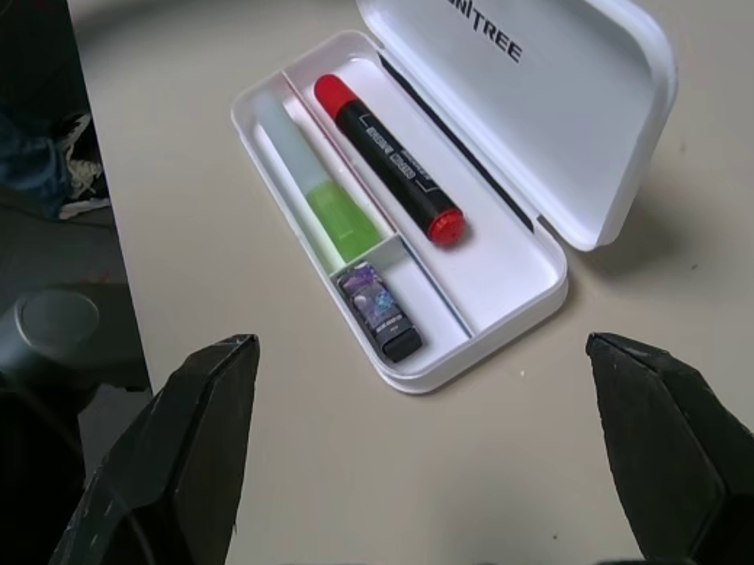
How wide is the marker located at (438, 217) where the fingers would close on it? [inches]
0.7 in
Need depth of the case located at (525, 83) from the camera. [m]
0.214 m
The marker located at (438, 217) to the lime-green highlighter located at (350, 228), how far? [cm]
3.7 cm
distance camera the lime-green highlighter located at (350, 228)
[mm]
245 mm
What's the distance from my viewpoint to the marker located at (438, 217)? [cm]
24.2 cm
